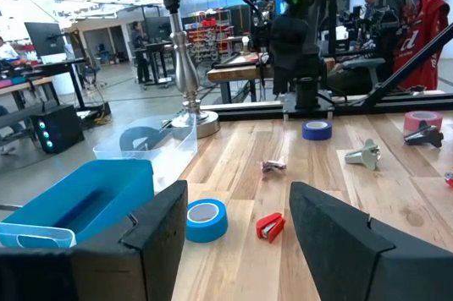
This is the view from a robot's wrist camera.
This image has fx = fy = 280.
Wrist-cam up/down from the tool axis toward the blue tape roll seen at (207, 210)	down
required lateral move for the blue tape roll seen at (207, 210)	left
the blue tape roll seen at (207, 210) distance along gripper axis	232 millimetres
